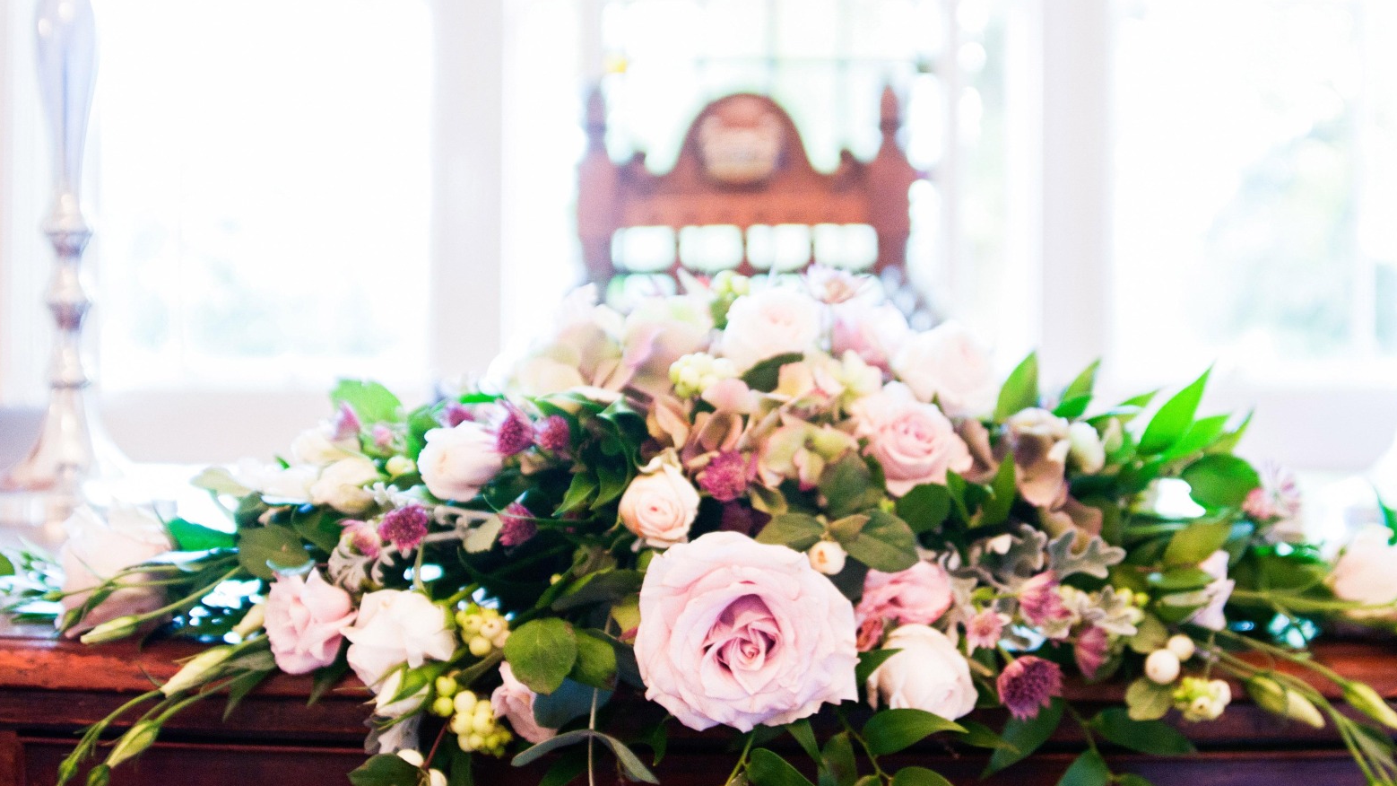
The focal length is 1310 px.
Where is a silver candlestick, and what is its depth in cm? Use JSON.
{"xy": [70, 231], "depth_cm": 115.3}
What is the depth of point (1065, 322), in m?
2.187
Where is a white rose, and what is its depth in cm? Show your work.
Location: (108, 562)
Edges: (75, 636), (134, 508)
Apparent span = sqrt((134 - 75)^2 + (636 - 508)^2) = 141 px
Physical span: about 7.5 cm
Distance from the camera = focal length * physical span / apparent span = 1310 * 7.5 / 141 = 69.7 cm
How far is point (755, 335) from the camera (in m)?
0.671
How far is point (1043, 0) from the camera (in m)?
2.195
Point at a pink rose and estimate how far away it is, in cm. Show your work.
Location: (743, 634)
Edges: (642, 608), (854, 661)
Apparent span = sqrt((854 - 642)^2 + (661 - 608)^2) = 219 px
Physical span: about 9.5 cm
Distance from the camera = focal length * physical span / apparent span = 1310 * 9.5 / 219 = 56.8 cm
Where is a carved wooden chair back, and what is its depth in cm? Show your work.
Location: (743, 183)
Edges: (582, 187), (917, 177)
Apparent span = sqrt((917 - 582)^2 + (187 - 177)^2) = 335 px
Physical span: about 47.2 cm
Distance from the camera = focal length * physical span / apparent span = 1310 * 47.2 / 335 = 184.6 cm
